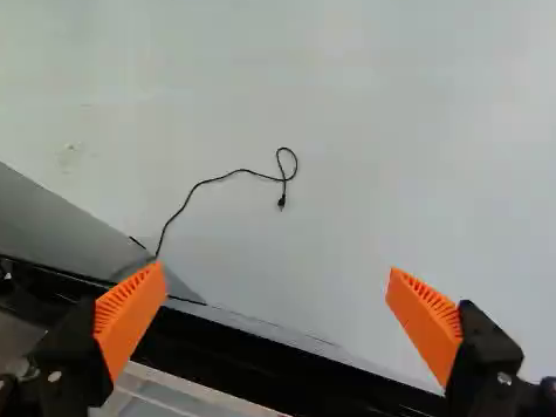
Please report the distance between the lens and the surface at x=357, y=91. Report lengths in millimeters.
Its depth is about 1353 millimeters.
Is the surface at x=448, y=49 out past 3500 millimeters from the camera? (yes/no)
no
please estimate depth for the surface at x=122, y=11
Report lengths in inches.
About 62.3 inches.
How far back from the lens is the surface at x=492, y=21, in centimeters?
I'd estimate 156.9 centimeters.
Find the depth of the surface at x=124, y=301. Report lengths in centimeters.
14.0 centimeters or so.
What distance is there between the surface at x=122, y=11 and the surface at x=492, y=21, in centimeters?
The distance is about 210.9 centimeters.
